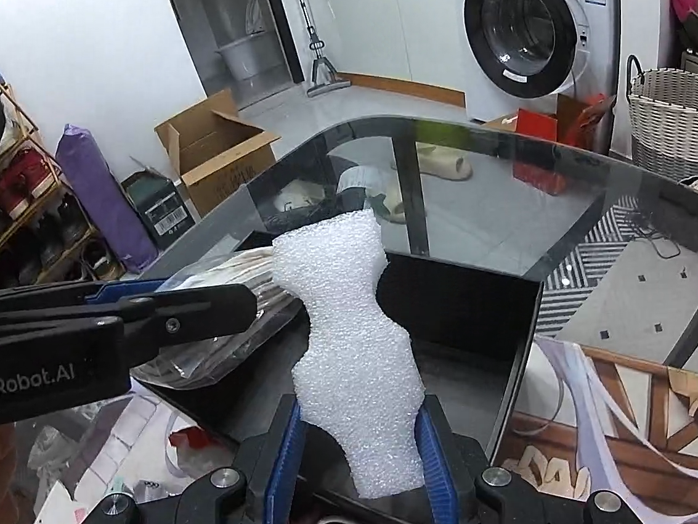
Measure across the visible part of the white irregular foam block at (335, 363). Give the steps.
Actual size ~ 3.7 cm
Opposite edges: (292, 375), (410, 343)
Size in the image = sqrt((410 - 292)**2 + (375 - 343)**2) = 122 px
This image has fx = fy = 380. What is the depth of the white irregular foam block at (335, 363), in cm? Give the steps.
Distance = focal length * actual size / size in the image = 380 * 3.7 / 122 = 11.5 cm
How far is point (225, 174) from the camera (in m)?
1.100
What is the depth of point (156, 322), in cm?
10.5
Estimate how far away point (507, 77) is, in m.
1.017
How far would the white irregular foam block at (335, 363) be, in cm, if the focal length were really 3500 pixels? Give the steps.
Distance = focal length * actual size / size in the image = 3500 * 3.7 / 122 = 106.1 cm
